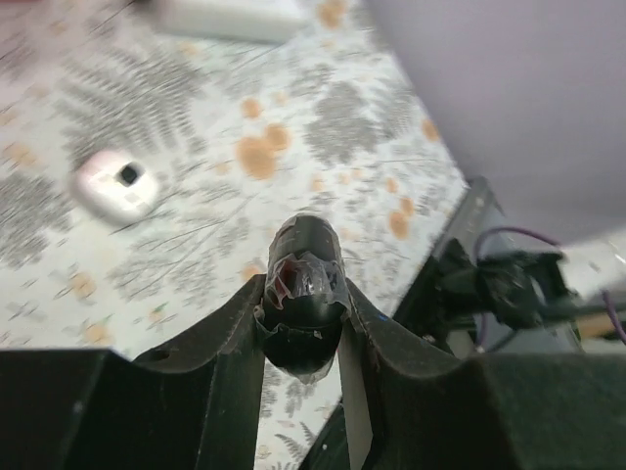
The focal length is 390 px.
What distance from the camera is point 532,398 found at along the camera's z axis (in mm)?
32

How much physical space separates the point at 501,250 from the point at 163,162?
2.011 feet

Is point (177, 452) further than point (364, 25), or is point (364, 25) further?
point (364, 25)

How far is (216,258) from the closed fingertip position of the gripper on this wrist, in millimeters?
193

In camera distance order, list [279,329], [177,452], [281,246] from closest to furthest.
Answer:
[177,452] < [279,329] < [281,246]

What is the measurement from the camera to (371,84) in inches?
21.91

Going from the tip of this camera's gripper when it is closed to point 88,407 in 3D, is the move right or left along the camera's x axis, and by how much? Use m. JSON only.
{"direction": "left", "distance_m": 0.017}

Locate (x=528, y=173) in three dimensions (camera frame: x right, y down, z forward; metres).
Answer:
(0.385, -0.112, 0.656)

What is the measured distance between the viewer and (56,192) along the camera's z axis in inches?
10.33

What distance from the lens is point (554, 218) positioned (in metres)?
0.676

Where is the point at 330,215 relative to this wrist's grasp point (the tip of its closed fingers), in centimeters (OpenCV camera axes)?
(2.9, -4.3, 28.1)

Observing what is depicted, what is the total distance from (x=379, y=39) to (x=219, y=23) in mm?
330

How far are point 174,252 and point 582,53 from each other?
59.7 centimetres

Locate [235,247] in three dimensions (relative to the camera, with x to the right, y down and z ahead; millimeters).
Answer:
(-62, 8, 342)

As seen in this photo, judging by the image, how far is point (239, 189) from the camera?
1.183 ft

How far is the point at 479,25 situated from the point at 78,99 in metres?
0.558

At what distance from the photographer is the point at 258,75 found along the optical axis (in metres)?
0.415

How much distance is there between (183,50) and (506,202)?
60.9 centimetres

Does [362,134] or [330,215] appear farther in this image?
[362,134]

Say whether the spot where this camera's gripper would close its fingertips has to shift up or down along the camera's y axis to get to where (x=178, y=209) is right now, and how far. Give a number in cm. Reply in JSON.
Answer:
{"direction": "up", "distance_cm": 4.2}

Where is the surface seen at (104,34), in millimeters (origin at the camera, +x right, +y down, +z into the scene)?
(-167, -168, 314)

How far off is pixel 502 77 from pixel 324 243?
0.607 meters

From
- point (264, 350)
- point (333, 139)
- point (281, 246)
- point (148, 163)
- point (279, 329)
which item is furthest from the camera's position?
point (333, 139)

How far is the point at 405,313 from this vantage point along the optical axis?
1.515ft

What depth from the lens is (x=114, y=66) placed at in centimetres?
31.3

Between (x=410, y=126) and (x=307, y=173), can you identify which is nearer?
(x=307, y=173)

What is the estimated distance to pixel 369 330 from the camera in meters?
0.091
